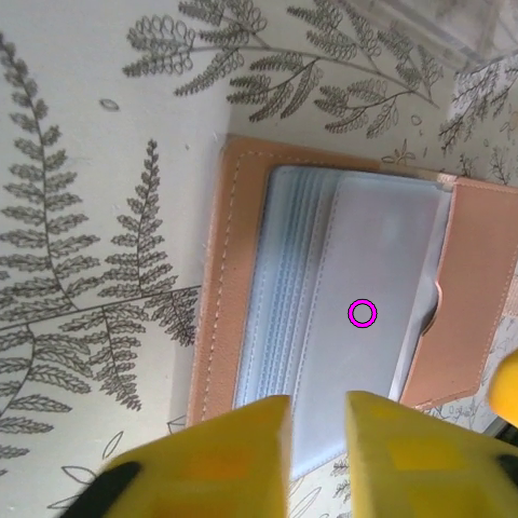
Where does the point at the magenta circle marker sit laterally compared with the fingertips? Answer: 1.3 centimetres right.
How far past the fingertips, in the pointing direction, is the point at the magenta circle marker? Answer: 3.7 centimetres.
